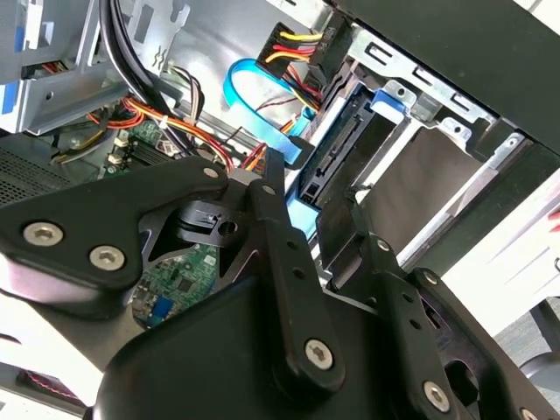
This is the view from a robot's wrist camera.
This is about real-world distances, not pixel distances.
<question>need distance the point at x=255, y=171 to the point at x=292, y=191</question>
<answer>Around 86 mm.</answer>
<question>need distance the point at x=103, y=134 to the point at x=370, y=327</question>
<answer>Around 326 mm.</answer>
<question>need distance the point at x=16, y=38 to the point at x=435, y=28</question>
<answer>Around 183 mm.</answer>
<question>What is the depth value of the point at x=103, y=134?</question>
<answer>Around 331 mm.</answer>
